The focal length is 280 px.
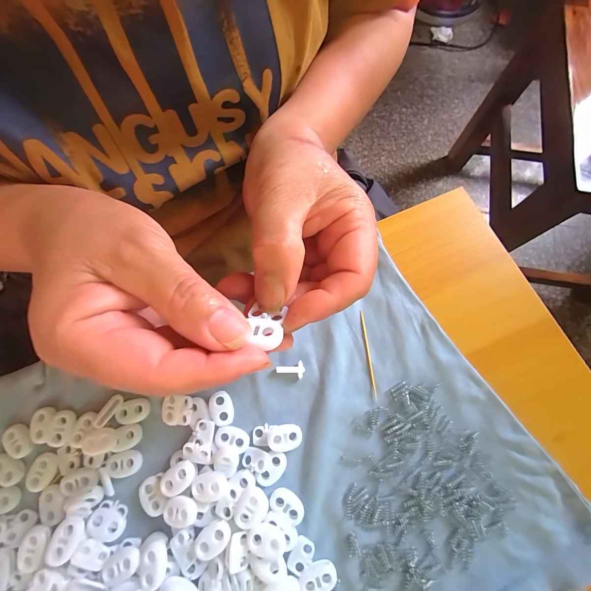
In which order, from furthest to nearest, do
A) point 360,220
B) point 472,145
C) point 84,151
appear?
point 472,145
point 84,151
point 360,220

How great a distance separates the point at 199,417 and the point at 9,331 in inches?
9.65

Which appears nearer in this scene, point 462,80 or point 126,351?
point 126,351

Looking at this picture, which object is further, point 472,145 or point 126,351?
point 472,145

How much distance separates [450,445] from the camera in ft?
0.581

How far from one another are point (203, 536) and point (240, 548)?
23 millimetres

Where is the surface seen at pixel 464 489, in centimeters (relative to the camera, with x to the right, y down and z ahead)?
(10.4, 11.9, 17.0)

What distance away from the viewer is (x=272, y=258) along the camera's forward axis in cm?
12.2

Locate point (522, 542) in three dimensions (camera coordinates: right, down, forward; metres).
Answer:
(0.135, 0.146, 0.164)

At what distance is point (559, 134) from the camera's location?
0.448 metres

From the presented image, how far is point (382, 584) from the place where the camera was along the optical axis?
6.29 inches

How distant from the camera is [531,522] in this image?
16.6cm

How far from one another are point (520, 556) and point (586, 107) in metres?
0.639

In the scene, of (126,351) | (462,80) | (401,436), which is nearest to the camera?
(126,351)

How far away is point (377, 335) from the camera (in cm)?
19.8

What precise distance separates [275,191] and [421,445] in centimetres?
17.7

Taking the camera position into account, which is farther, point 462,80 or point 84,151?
point 462,80

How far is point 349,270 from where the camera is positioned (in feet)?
0.406

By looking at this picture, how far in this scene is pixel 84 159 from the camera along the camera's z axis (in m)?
0.156

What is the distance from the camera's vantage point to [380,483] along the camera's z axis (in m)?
0.174

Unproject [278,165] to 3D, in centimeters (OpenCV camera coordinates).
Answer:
(-0.8, -6.2, 13.3)

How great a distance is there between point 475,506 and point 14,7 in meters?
0.342

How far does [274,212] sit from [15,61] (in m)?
0.140
